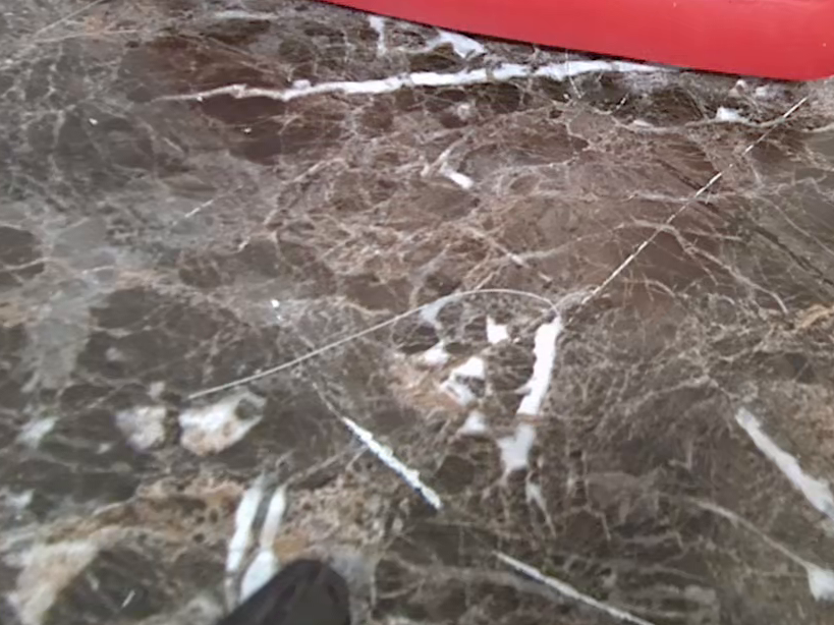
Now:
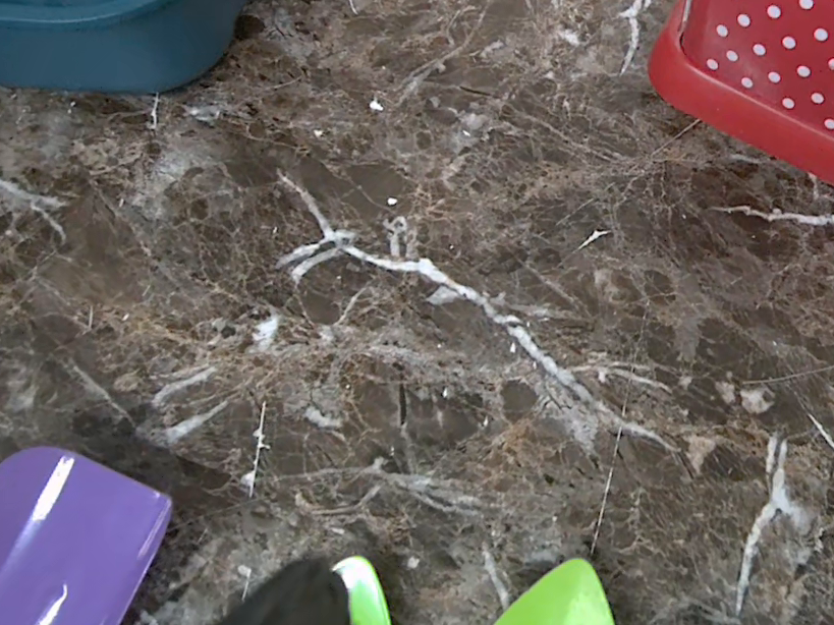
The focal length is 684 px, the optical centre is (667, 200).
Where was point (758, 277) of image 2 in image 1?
[249, 194]
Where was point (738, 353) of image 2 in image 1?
[186, 342]
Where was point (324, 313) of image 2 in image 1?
out of view
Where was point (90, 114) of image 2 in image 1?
out of view
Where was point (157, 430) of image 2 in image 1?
out of view
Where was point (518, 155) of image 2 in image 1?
out of view
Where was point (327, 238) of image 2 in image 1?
out of view
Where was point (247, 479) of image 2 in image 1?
out of view
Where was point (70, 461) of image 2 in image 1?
out of view
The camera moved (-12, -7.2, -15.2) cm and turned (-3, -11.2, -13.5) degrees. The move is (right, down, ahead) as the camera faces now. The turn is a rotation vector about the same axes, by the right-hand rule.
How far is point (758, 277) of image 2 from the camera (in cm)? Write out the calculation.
In image 1: (249, 194)
Lens distortion: small
Corrected for the turn = (249, 194) rotated by (3, 11.2, 13.5) degrees = (428, 86)
Parallax in x = 428 - 758 = -330 px
Pixels from centre = 428 - 667 = -239 px
Depth = (focal length × move right - pixels from centre × move ahead) / parallax = (684 × (-12) - (-239) × (-15.2)) / (-330) = (-8208 - 3632.8) / (-330) = -11840.8 / (-330) = 35.9 cm
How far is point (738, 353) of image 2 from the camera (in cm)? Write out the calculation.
In image 1: (186, 342)
Lens distortion: small, but non-square pixels can throw off triangulation
Estimated depth ≈ 33.6 cm
